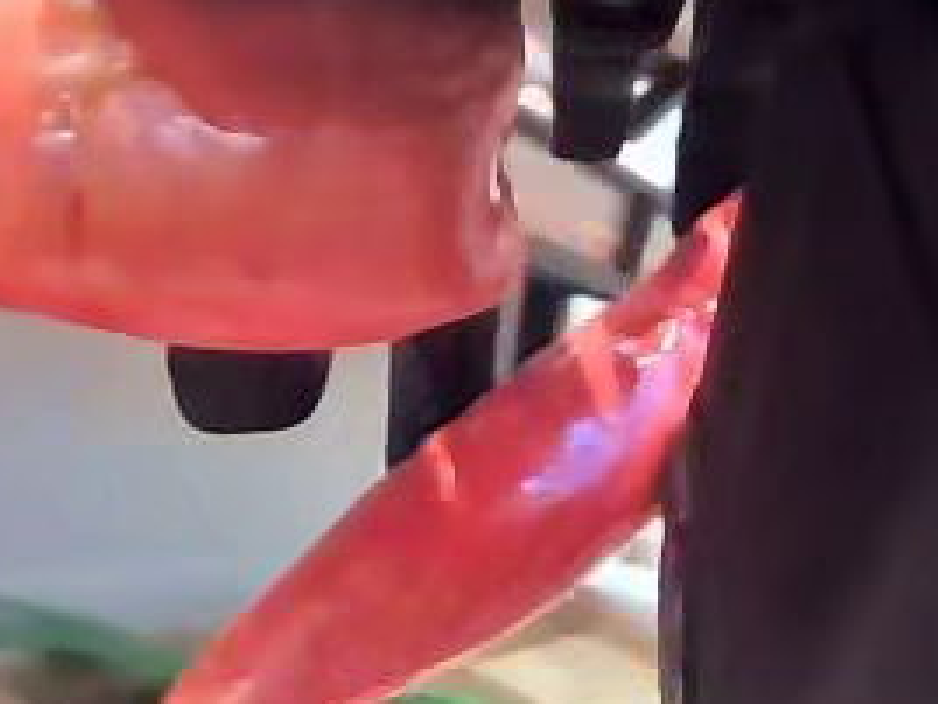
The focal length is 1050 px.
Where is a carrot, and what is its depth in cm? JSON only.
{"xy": [243, 162], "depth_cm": 8.2}
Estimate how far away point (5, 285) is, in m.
0.09
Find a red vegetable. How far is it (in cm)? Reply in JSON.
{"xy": [537, 481], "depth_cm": 11.6}
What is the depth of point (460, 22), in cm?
8.6
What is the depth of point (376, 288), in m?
0.09
